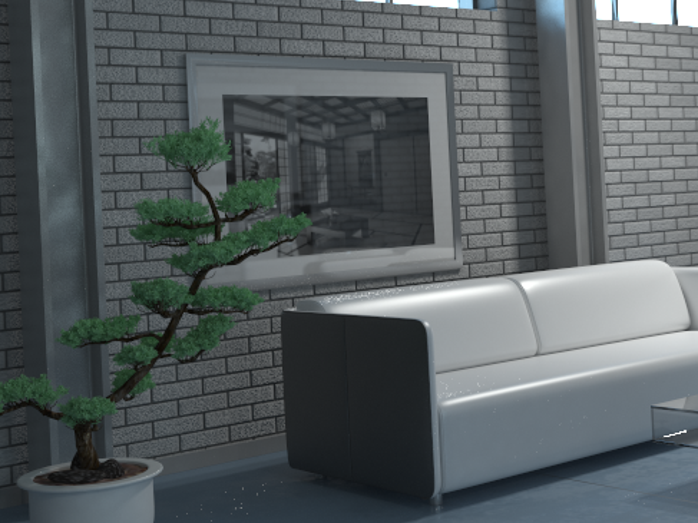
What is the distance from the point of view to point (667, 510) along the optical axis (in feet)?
13.8

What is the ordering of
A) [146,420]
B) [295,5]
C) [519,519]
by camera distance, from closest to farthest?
1. [519,519]
2. [146,420]
3. [295,5]

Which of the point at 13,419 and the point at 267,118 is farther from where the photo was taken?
the point at 267,118

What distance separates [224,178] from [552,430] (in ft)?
5.80

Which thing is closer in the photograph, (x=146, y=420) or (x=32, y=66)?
(x=32, y=66)

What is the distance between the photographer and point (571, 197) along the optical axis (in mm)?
6339

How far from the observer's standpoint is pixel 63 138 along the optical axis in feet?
15.7

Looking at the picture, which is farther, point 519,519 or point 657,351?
point 657,351

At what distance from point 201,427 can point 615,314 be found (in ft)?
6.27

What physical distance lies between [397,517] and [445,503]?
227 mm

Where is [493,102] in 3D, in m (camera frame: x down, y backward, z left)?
(-0.81, -6.39, -0.74)

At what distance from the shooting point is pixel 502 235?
6432 mm

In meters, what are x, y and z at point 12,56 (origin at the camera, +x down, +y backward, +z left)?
(-0.76, -4.75, 1.24)

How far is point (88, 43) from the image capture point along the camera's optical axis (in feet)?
15.5

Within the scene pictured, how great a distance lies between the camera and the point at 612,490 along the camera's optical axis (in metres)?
4.52

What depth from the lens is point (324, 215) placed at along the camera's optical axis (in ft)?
18.8

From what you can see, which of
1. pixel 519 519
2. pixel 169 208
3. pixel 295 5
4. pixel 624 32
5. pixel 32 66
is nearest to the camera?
pixel 169 208

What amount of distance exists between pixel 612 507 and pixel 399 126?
2345mm

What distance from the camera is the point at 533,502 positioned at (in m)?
4.44

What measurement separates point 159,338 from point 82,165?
1.00 metres

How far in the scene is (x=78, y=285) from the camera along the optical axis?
4822 millimetres

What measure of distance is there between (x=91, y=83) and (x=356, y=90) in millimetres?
1480

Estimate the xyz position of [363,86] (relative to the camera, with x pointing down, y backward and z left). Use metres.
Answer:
(-0.81, -5.87, -0.07)
